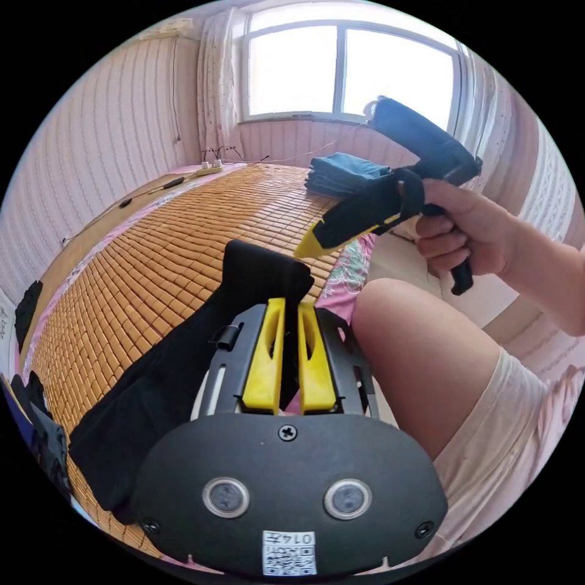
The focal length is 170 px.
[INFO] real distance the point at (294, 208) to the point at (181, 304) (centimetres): 46.7
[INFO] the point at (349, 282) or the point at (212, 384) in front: point at (212, 384)
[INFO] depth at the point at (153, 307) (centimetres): 29.3
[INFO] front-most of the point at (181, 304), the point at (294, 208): point at (181, 304)
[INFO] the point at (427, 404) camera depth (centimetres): 14.5
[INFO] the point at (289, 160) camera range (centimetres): 141.4
